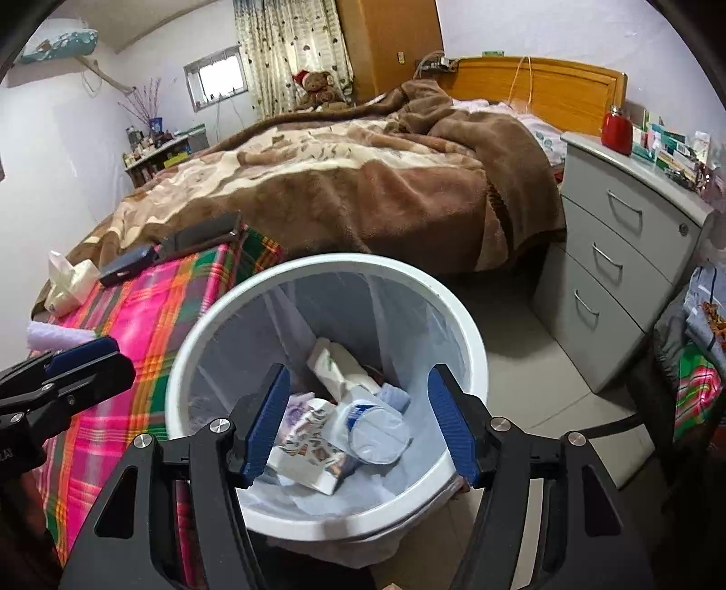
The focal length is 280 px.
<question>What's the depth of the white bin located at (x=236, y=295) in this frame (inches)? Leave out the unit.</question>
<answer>9.7</answer>
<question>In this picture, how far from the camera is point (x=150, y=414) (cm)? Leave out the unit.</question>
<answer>17.2</answer>
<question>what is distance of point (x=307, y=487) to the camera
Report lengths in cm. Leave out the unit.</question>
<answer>21.8</answer>
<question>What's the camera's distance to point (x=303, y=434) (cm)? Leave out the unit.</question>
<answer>23.5</answer>
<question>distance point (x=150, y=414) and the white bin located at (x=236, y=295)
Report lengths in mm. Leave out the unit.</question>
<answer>137</answer>
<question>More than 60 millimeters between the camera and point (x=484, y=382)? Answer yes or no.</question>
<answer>Yes</answer>
